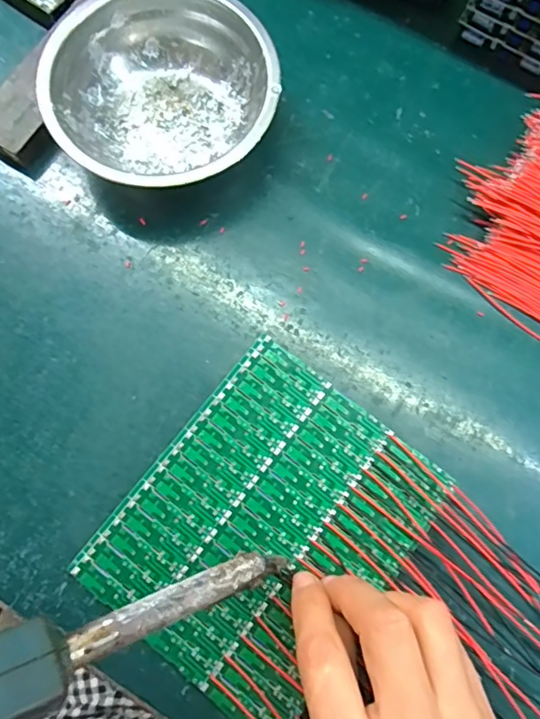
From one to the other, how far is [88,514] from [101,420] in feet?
0.158

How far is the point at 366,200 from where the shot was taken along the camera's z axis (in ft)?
1.042

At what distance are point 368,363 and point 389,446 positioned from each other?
1.91 inches

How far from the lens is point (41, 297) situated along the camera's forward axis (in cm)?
30.6

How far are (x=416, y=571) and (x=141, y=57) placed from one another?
1.092ft

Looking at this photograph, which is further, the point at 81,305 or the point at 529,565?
the point at 81,305

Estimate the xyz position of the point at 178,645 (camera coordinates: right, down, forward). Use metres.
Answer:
(-0.043, 0.133, 0.254)

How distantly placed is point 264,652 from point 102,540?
93 mm

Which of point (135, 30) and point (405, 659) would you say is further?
point (135, 30)

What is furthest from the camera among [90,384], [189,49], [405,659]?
[189,49]

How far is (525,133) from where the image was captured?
32.2cm

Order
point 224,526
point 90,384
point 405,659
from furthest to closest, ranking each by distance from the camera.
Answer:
point 90,384 → point 224,526 → point 405,659

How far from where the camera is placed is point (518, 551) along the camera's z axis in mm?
274

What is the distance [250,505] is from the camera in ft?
0.881

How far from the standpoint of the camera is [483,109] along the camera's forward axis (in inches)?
12.87

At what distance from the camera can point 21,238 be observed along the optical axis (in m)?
0.314

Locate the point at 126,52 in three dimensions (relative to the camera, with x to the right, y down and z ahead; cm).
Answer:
(-8.7, -18.6, 32.4)

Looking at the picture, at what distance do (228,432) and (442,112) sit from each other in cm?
23.6

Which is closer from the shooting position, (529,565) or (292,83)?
(529,565)

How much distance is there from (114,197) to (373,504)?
0.227 metres

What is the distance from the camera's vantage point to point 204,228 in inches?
12.44

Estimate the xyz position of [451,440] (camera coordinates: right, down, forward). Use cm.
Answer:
(9.7, 4.3, 28.7)

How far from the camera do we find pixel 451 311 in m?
0.303
